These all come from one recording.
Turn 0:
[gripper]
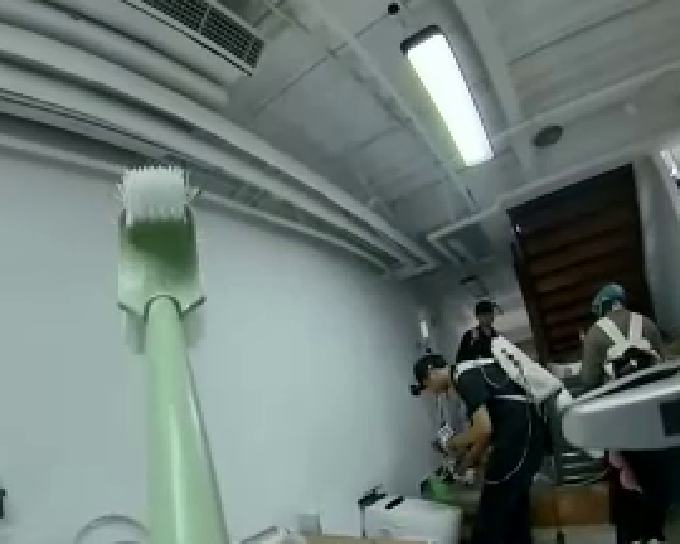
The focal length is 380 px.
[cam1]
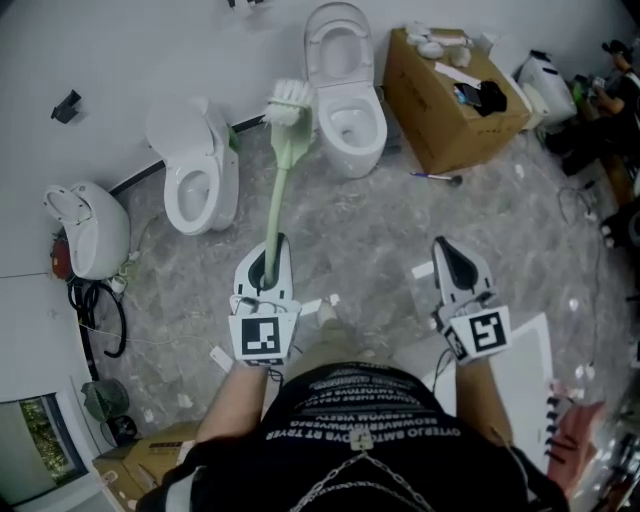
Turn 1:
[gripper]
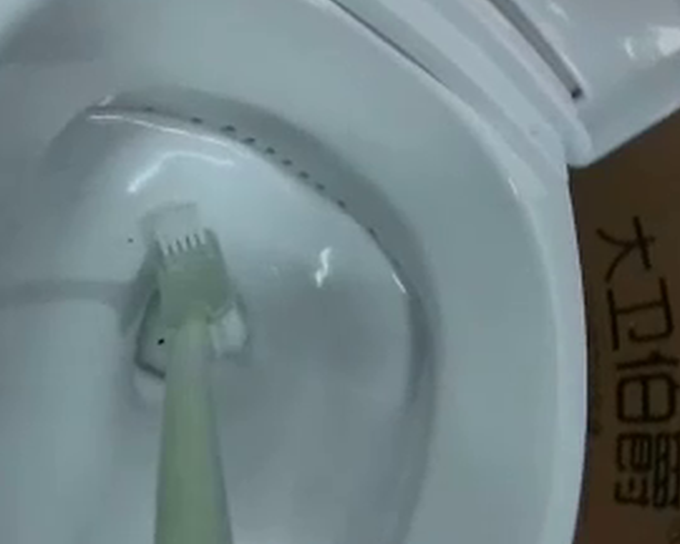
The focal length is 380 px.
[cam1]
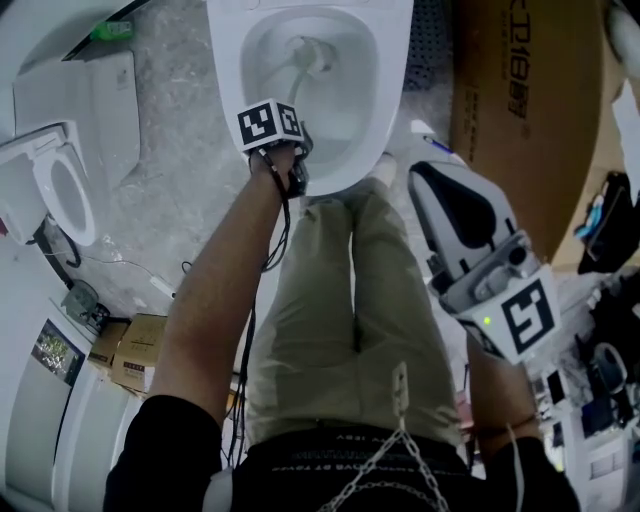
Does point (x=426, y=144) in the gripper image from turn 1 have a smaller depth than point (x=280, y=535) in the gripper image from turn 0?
yes

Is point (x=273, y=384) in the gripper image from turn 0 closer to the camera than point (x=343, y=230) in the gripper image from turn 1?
no

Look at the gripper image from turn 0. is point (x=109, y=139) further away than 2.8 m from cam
no

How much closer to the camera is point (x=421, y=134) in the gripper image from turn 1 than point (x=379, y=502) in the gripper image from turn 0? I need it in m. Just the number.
2.13

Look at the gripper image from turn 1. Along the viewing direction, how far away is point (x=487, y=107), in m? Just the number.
0.23

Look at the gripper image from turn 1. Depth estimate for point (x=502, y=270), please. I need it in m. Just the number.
0.23

